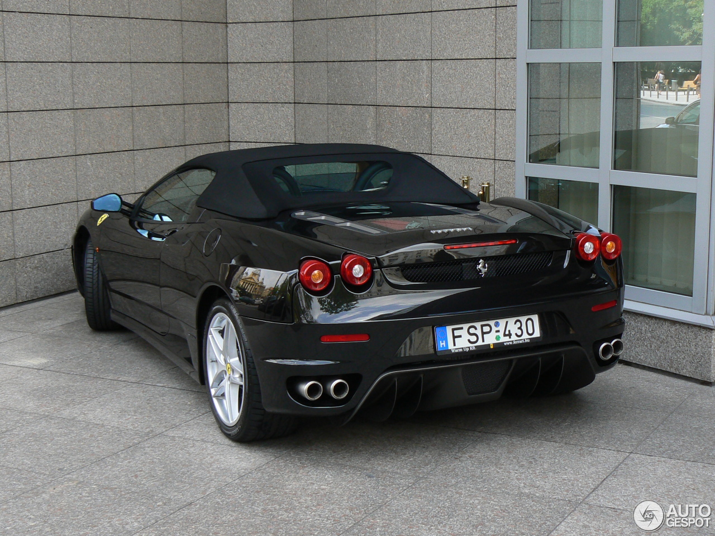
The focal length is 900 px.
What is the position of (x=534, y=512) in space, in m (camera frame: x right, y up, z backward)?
(0.71, -0.99, -3.62)

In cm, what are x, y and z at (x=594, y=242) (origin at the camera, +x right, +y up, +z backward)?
(115, 13, -438)

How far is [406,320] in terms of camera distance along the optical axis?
392 cm

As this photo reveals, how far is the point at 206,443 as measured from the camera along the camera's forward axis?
178 inches

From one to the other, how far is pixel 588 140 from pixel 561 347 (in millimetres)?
2596

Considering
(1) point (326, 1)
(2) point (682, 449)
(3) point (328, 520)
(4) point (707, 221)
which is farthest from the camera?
(1) point (326, 1)

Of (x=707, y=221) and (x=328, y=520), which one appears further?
(x=707, y=221)

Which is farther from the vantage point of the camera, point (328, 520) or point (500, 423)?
point (500, 423)

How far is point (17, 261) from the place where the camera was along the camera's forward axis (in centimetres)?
791

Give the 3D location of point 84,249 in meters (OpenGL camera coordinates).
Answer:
(-2.08, 0.14, -6.83)

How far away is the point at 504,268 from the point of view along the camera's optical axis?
4.17m

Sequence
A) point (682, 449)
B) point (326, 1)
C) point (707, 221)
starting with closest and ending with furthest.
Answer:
point (682, 449)
point (707, 221)
point (326, 1)

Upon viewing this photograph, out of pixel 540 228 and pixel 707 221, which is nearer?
pixel 540 228

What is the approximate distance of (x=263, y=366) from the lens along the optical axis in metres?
4.09

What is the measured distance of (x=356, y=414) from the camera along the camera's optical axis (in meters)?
4.49

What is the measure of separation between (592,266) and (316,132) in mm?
5458

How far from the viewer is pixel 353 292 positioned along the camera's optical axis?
3.93 m

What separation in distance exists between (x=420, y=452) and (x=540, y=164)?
129 inches

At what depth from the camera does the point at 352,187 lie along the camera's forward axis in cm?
512

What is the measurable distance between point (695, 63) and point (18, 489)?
447 centimetres

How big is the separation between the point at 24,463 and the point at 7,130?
4255 mm

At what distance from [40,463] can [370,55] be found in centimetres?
546

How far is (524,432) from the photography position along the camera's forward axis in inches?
180
